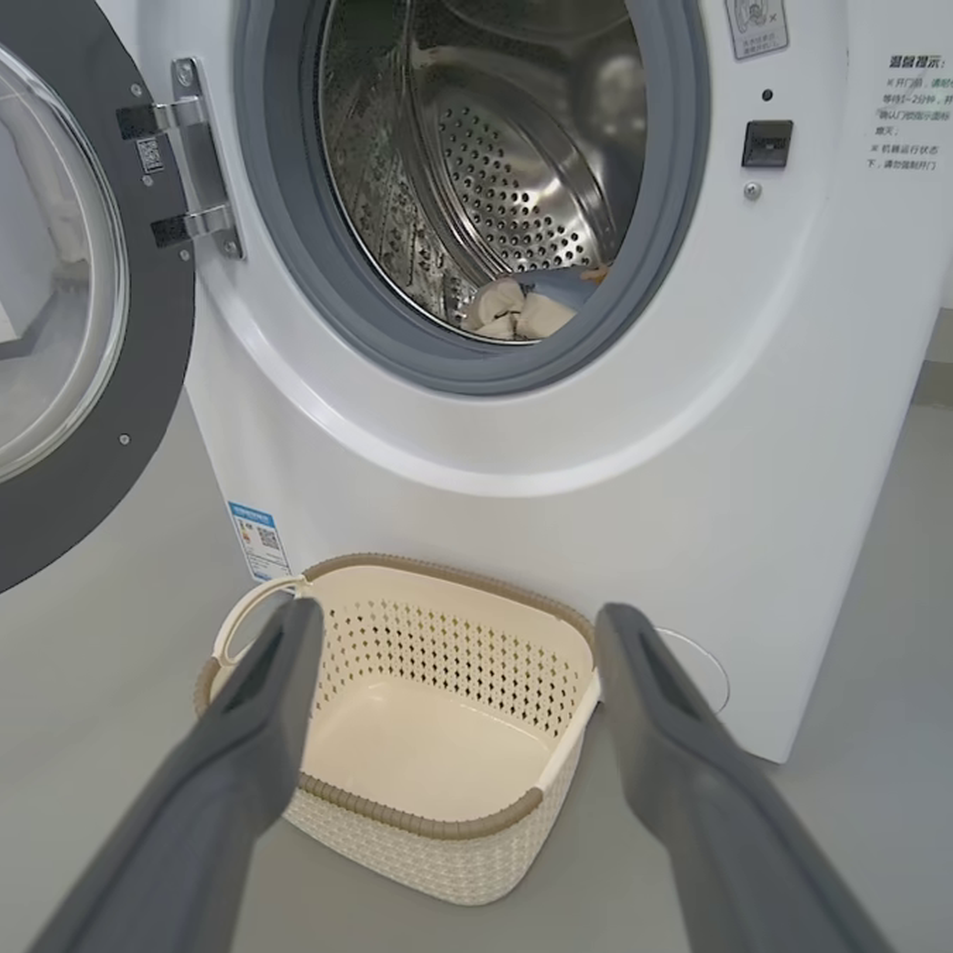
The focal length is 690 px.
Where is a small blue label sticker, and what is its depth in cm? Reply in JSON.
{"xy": [257, 540], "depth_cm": 71.5}
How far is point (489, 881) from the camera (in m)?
0.424
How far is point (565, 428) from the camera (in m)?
0.472
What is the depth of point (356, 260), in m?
0.540
